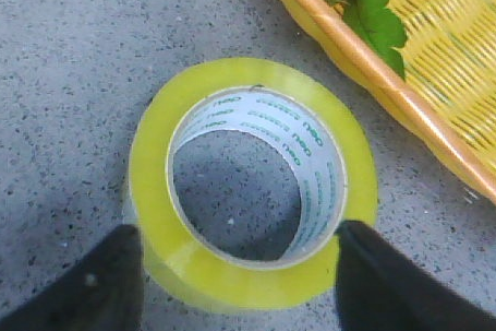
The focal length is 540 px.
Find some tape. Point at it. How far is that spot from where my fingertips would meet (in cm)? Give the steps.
Where the fingertips would meet: pixel (237, 286), depth ≈ 11.6 cm
Tape: pixel (258, 97), depth ≈ 24.9 cm
Forward = object depth - fingertip depth = 24.9 - 11.6 = 13.3 cm
Right of the fingertips ≈ 0.9 cm
Down from the fingertips ≈ -5.0 cm
Straight-line distance = sqrt(forward^2 + right^2 + down^2) = sqrt(13.3^2 + 0.9^2 + (-5.0)^2) = 14.2 cm
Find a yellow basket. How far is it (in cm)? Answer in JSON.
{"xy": [492, 94], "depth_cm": 32.7}
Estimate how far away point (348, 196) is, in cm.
23.6
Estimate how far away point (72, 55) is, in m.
0.269
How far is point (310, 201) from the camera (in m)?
0.266
